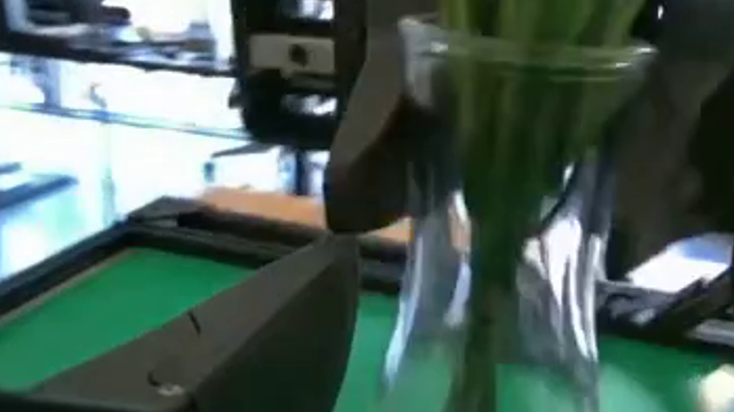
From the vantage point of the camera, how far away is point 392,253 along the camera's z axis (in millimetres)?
678

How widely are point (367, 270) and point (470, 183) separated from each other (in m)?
0.53

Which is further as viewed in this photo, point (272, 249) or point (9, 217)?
point (9, 217)

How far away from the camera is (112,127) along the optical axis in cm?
385.0

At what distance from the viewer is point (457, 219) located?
115 mm

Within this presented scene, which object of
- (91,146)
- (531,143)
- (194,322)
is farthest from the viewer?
(91,146)

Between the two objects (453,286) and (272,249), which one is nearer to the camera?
(453,286)

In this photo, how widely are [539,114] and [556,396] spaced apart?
4.7 centimetres

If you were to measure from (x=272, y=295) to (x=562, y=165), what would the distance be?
0.176 feet

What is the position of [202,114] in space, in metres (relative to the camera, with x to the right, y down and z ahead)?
(-0.823, -0.480, 3.684)

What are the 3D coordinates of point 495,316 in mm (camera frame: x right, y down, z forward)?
(22, 18, 114)

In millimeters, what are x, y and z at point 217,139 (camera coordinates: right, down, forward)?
(-748, -351, 3689)

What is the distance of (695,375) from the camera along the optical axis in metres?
0.51

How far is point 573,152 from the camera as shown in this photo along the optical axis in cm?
11.0

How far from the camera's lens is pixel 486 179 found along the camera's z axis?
11.1 cm

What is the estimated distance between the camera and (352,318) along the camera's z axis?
10.4 cm

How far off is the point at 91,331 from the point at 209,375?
1.813 feet

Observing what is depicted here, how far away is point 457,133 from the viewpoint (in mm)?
112

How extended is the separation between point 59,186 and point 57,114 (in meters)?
0.57

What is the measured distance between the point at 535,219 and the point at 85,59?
238.1 cm

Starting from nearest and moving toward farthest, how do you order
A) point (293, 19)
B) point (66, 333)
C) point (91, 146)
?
point (293, 19) → point (66, 333) → point (91, 146)

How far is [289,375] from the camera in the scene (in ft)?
0.27

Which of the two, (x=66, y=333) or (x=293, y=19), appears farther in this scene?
(x=66, y=333)
